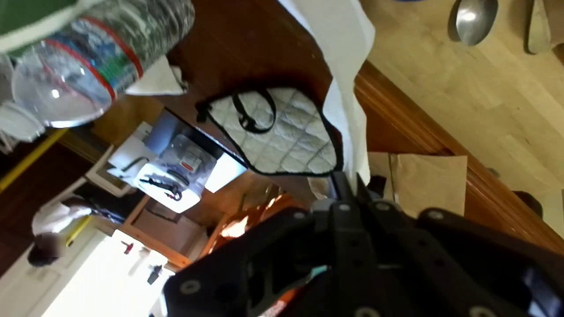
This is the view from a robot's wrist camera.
A straight line from the point at 55,136 to the potholder @ 282,132 would be 389 centimeters long.
In this image, the depth of the potholder @ 282,132 is roughly 41 centimeters.
The real-world distance between the point at 181,13 and the point at 313,212 is approximately 28 centimeters.
Between the point at 185,69 and the point at 55,136, the one lying at greater depth is the point at 55,136.
